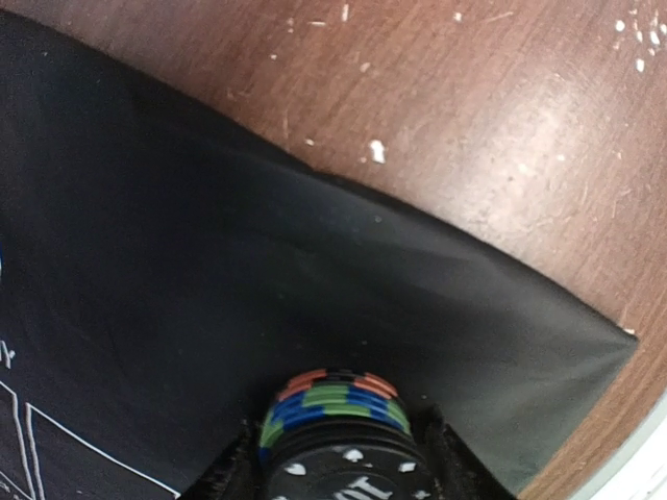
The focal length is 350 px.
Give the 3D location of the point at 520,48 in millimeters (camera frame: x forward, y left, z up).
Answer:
(68, -44, 52)

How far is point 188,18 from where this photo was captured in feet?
0.212

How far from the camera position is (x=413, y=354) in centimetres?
8.5

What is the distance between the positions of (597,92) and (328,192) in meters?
0.079

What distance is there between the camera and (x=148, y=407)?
8.6cm

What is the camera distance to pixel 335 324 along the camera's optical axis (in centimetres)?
8.3

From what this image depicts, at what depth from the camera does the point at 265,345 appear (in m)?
0.083

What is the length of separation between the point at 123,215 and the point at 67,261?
24 millimetres

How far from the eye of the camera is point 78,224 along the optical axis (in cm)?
7.2

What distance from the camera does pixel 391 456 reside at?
2.44 inches

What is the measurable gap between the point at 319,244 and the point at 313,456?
1.77 inches

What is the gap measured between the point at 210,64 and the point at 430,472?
106 millimetres

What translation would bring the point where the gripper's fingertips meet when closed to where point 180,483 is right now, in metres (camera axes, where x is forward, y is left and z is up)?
(0.002, 0.057, -0.025)

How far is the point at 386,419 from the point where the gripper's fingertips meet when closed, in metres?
0.030

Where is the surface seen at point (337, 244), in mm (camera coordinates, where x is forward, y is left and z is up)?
(77, 1, 4)

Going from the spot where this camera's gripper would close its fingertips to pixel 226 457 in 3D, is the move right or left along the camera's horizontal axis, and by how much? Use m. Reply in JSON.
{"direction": "left", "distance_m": 0.028}

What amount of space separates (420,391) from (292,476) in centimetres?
4.1

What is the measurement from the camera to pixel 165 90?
0.069m

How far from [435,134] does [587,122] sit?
45 mm

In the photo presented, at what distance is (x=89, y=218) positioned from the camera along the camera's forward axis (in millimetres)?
72

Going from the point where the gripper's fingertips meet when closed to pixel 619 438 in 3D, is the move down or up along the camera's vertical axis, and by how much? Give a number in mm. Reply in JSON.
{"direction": "down", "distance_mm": 23}

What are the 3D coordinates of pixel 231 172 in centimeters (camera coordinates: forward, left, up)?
(7.3, 2.4, 1.9)

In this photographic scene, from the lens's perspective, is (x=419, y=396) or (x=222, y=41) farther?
(x=419, y=396)
